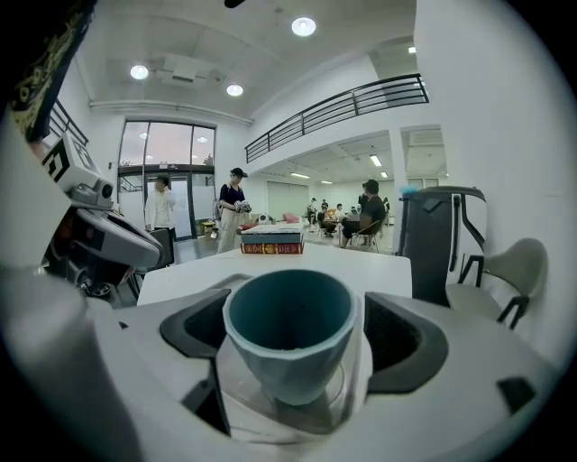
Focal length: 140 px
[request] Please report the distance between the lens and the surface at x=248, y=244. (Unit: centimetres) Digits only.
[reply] 56.7
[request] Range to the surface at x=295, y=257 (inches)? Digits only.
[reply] 20.1
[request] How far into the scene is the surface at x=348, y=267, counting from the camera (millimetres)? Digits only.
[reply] 391
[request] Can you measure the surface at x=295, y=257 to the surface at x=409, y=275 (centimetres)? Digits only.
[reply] 37.8
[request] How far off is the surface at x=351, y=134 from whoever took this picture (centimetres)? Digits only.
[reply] 242.5
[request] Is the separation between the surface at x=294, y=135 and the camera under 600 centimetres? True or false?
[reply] True.
